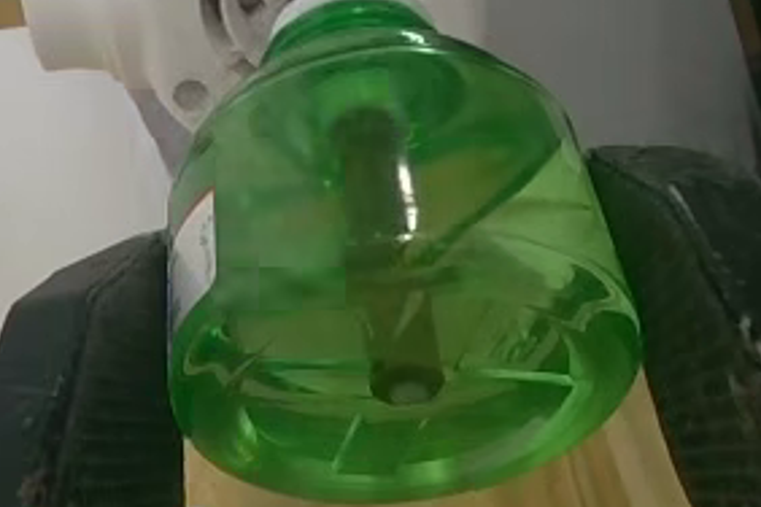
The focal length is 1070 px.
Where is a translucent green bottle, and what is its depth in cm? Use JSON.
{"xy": [400, 303], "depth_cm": 9.0}
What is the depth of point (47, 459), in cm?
6.7
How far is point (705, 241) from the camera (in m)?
0.078
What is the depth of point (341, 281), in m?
0.089
